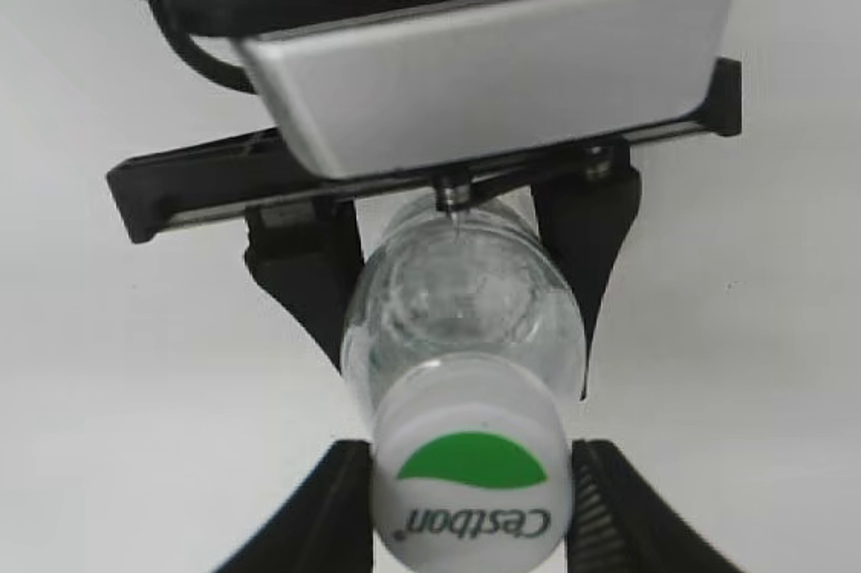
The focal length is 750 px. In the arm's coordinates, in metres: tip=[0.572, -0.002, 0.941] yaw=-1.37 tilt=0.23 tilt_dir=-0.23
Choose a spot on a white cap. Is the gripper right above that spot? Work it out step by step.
White cap: at (470, 498)
Spot straight below the gripper: (473, 496)
Offset right in the picture ≈ -0.001 m
Offset up in the picture ≈ 0.004 m
Picture right, in the arm's axes = (cos(yaw), sin(yaw)) = (cos(-1.37), sin(-1.37)) = (0.199, -0.980)
Picture up, in the arm's axes = (-sin(yaw), cos(yaw)) = (0.980, 0.199)
Move = offset right * picture right + offset up * picture up = -0.001 * (0.199, -0.980) + 0.004 * (0.980, 0.199) = (0.004, 0.002) m
New position = tip + move = (0.572, -0.002) + (0.004, 0.002) = (0.576, 0.000) m
Length of the move = sqrt(0.004^2 + 0.002^2) = 0.004 m
Lined up (within 0.02 m)? 0.004 < 0.02, so yes
